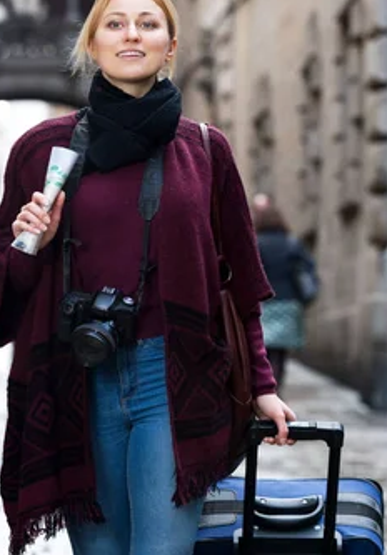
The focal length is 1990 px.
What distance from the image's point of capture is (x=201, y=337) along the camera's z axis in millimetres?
3813

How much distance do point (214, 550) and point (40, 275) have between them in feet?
2.24

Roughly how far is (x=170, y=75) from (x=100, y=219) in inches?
15.3

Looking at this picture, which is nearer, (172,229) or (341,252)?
(172,229)

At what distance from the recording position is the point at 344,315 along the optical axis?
17544 millimetres

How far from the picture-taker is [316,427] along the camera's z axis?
157 inches

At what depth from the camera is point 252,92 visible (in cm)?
2573

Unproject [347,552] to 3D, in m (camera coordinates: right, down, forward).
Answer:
(0.32, 0.56, 4.05)

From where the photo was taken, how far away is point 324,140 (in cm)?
1931

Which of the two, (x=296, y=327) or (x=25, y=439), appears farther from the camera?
(x=296, y=327)

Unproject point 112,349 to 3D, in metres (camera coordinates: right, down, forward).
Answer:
(-0.15, 0.13, 3.73)

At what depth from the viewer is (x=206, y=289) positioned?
3.83 metres

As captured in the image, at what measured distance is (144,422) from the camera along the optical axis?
384cm

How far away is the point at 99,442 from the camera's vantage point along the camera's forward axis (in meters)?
3.87

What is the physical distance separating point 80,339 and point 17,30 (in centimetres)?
3498

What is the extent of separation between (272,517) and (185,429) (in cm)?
40

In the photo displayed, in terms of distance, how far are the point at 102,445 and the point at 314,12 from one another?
16.3m

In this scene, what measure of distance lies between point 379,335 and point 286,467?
14.9 feet

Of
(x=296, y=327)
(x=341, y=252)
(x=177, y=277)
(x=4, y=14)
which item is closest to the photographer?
(x=177, y=277)

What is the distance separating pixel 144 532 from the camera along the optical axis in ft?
12.5

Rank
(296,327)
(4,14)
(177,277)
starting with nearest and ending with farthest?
(177,277) < (296,327) < (4,14)

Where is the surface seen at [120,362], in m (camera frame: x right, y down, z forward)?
(-0.14, 0.16, 3.84)

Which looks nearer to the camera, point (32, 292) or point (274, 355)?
point (32, 292)
